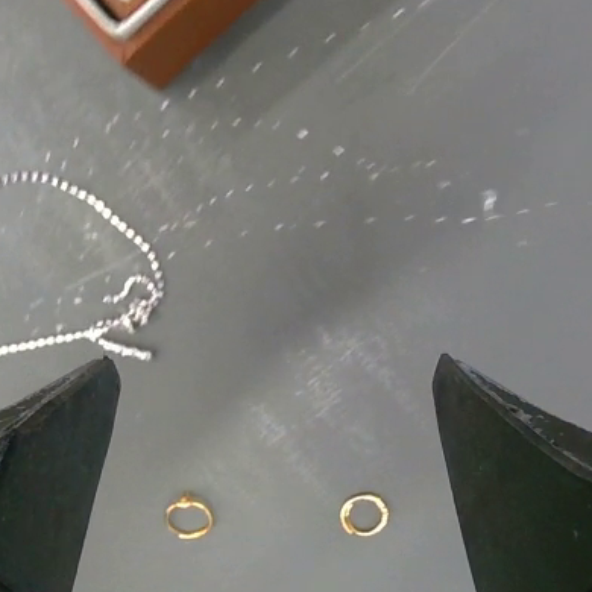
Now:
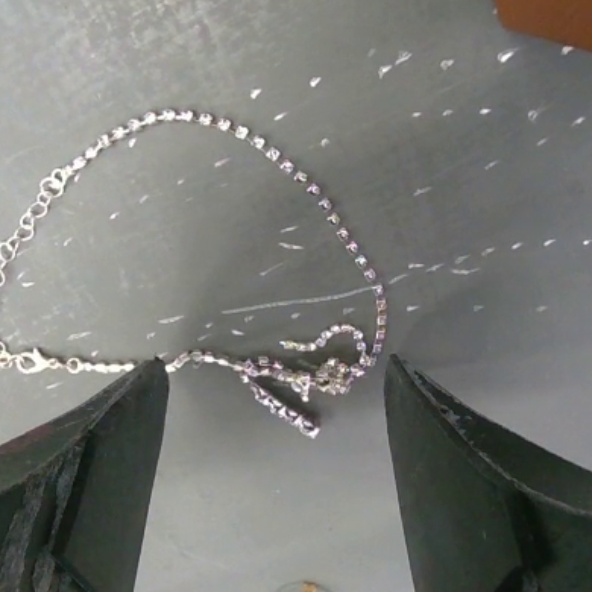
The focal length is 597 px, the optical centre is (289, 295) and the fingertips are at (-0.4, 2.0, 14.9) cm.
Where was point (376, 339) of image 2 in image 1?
[157, 279]
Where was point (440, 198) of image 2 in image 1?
[162, 184]
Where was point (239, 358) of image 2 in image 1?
[86, 328]
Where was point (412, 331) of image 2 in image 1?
[177, 268]
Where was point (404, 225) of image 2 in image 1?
[149, 205]
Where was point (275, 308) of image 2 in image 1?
[94, 278]
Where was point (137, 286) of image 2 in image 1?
[11, 287]
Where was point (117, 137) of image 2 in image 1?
out of view
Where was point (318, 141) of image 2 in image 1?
[87, 172]
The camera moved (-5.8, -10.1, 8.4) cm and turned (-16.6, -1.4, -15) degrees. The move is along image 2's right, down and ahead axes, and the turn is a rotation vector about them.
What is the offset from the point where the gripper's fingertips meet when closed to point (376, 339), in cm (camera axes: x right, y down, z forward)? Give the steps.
Same point in image 1: (157, 279)
Lens distortion: small
With the camera's turn undone = (157, 279) rotated by (16.6, 1.4, 15) degrees = (197, 67)
Parallax in y = 67 - 339 = -272 px
Pixels from centre = 67 - 295 = -228 px
Depth = (focal length * move down - pixels from centre * move ahead) / parallax = (597 * (-10.1) - (-228) * 8.4) / (-272) = (-6029.7 - (-1915.2)) / (-272) = -4114.5 / (-272) = 15.1 cm
Right of the camera = (x - centre x) * depth / focal length = (376 - 289) * 15.1 / 597 = 2.2 cm
Down from the camera = (y - centre y) * depth / focal length = (339 - 295) * 15.1 / 597 = 1.1 cm
From the fingertips = (right, down, depth) - fingertips = (2.2, 1.1, 15.1) - (-0.4, 2.0, 14.9) = (2.6, -0.9, 0.2) cm
If I closed now, would that point be between the fingertips? maybe
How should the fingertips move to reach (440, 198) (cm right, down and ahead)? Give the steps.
Same point in image 1: (162, 184)
Lens distortion: small
With the camera's turn undone = (162, 184) rotated by (16.6, 1.4, 15) degrees = (225, -40)
Parallax in y = -40 - 198 = -238 px
Pixels from centre = -40 - 295 = -335 px
Depth = (focal length * move down - pixels from centre * move ahead) / parallax = (597 * (-10.1) - (-335) * 8.4) / (-238) = (-6029.7 - (-2814)) / (-238) = -3215.7 / (-238) = 13.5 cm
Right of the camera = (x - centre x) * depth / focal length = (440 - 289) * 13.5 / 597 = 3.4 cm
Down from the camera = (y - centre y) * depth / focal length = (198 - 295) * 13.5 / 597 = -2.2 cm
From the fingertips = (right, down, depth) - fingertips = (3.4, -2.2, 13.5) - (-0.4, 2.0, 14.9) = (3.8, -4.2, -1.4) cm
If I closed now, would that point be between the fingertips? no
